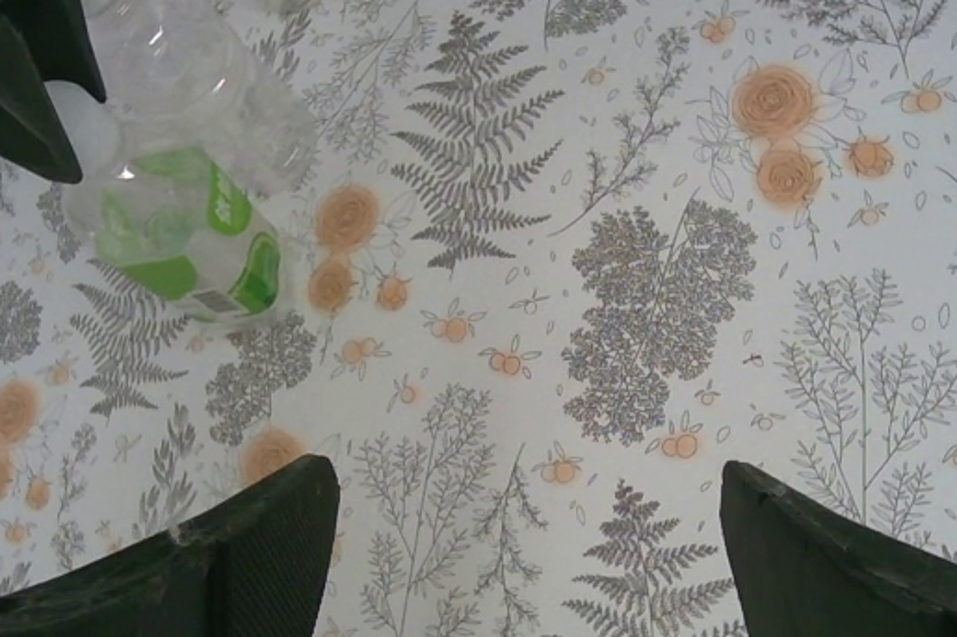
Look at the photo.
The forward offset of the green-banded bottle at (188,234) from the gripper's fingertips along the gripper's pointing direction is 180 millimeters.
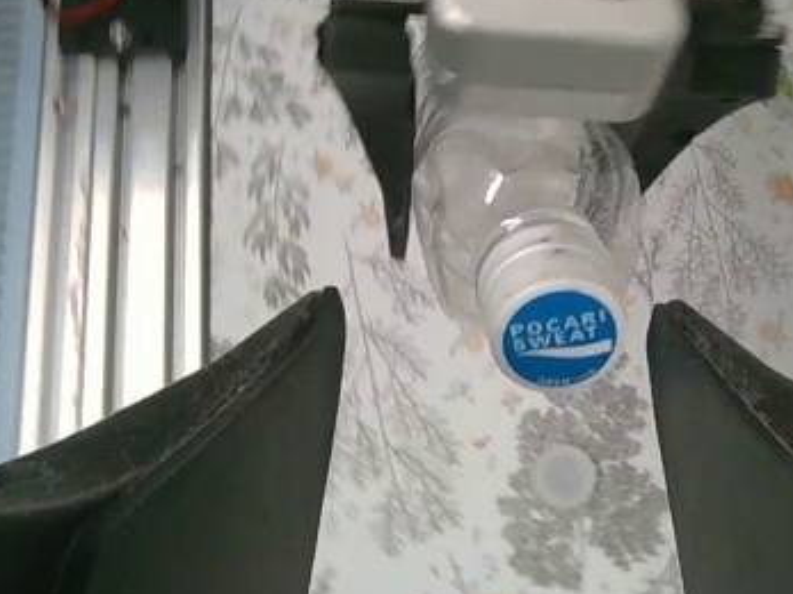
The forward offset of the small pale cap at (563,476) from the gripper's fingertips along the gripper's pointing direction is 107 millimeters.
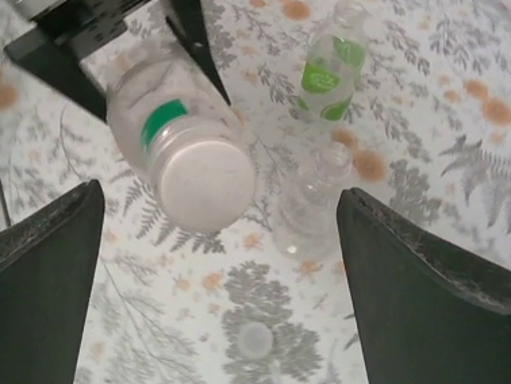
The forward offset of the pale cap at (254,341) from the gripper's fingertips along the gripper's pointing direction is 80 millimeters.
